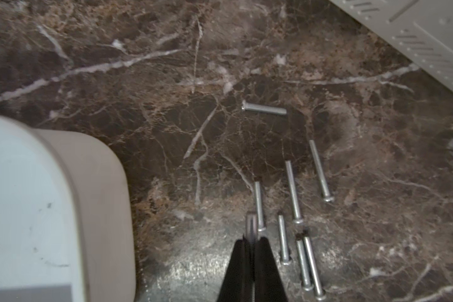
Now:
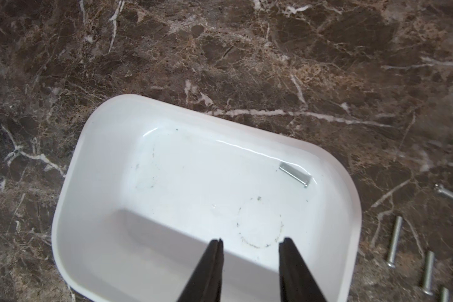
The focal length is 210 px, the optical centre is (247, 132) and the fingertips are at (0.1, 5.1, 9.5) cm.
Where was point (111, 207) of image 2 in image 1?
out of view
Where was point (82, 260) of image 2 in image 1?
out of view
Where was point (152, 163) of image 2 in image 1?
out of view
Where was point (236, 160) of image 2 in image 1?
[5, 169]
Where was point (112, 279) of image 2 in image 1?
out of view
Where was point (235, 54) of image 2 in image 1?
out of view
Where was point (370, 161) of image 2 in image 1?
[167, 103]
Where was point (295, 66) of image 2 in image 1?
[39, 12]
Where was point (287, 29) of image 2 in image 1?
out of view
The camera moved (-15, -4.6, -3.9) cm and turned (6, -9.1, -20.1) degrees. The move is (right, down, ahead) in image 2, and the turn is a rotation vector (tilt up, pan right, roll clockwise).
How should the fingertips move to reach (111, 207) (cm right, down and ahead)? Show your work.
In image 1: out of view, so can't triangulate
Depth by eye ≈ 24.2 cm
Right of the camera ≈ -15.7 cm
Down from the camera ≈ 8.1 cm
From the fingertips = (right, down, depth) − fingertips = (-15.7, 8.1, 24.2) − (0.1, 5.1, 9.5) = (-15.8, 3.0, 14.7) cm
Would closing now pinch that exact spot? no
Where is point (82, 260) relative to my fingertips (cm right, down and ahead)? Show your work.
In image 1: out of view, so can't triangulate
Depth by eye ≈ 19.3 cm
Right of the camera ≈ -15.2 cm
Down from the camera ≈ 11.0 cm
From the fingertips = (right, down, depth) − fingertips = (-15.2, 11.0, 19.3) − (0.1, 5.1, 9.5) = (-15.3, 5.9, 9.8) cm
Would closing now pinch that exact spot? no
